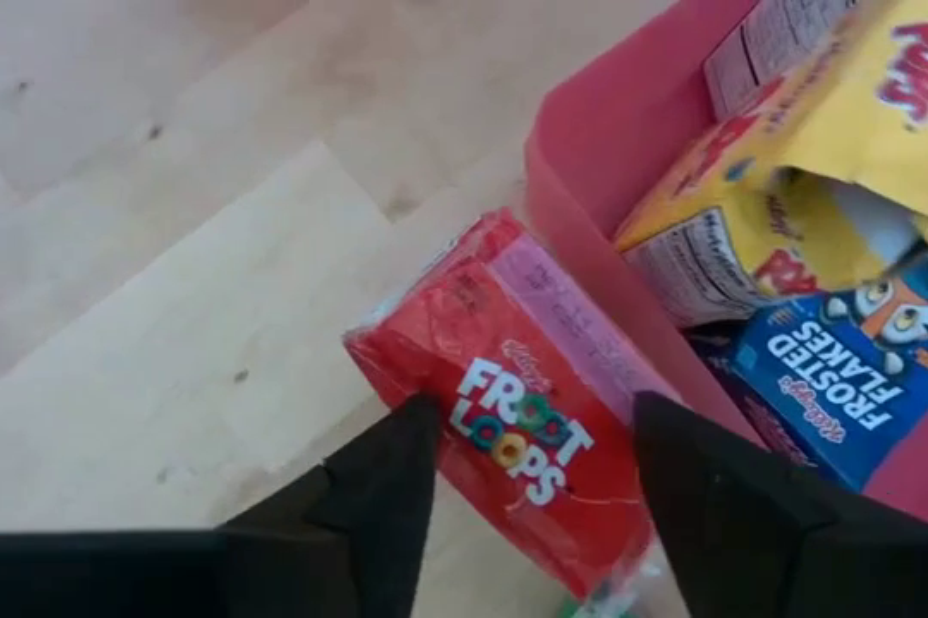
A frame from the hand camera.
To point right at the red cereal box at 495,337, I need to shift 0.007 m to the left and 0.018 m up.
